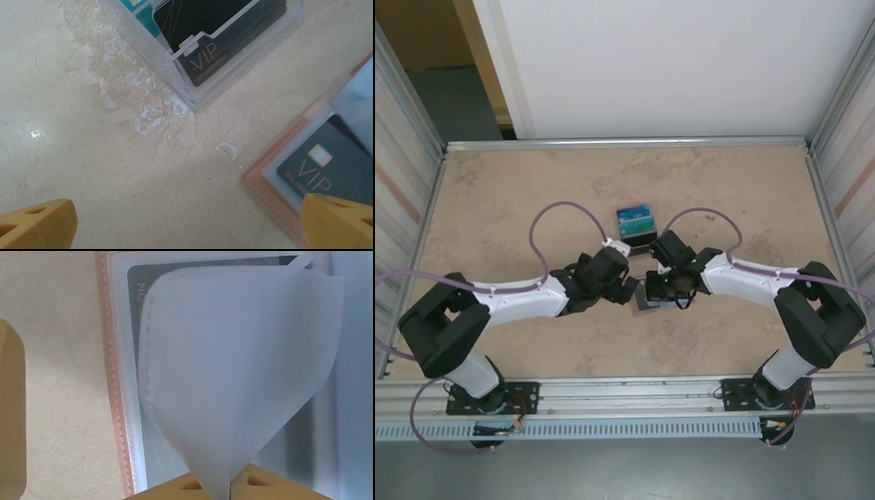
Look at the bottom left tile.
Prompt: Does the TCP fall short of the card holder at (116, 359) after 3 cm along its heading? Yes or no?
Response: yes

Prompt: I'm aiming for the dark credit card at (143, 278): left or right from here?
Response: left

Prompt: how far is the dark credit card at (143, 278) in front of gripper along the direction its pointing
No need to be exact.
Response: 5 cm

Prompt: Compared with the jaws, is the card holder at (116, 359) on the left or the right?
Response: left

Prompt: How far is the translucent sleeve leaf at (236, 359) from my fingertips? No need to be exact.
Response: 4 cm

